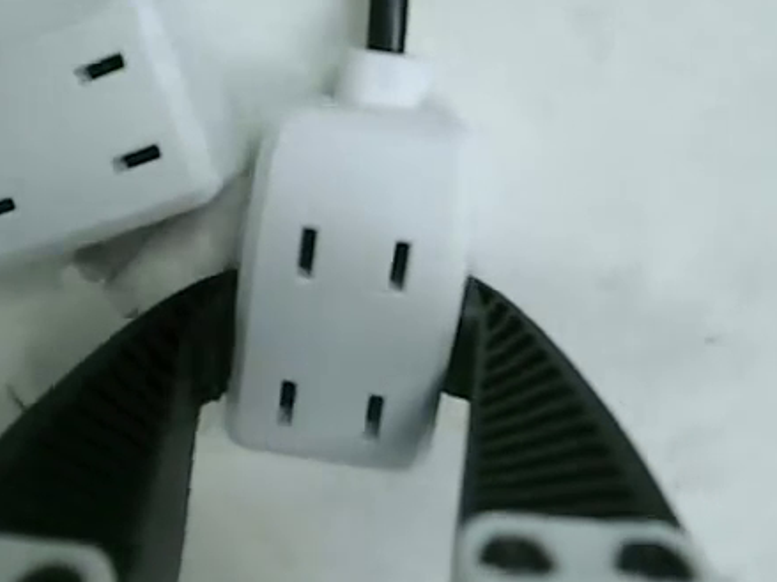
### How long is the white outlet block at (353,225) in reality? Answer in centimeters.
about 6.0 centimeters

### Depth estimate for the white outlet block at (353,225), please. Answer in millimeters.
about 112 millimeters

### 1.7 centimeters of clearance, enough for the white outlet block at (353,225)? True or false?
false

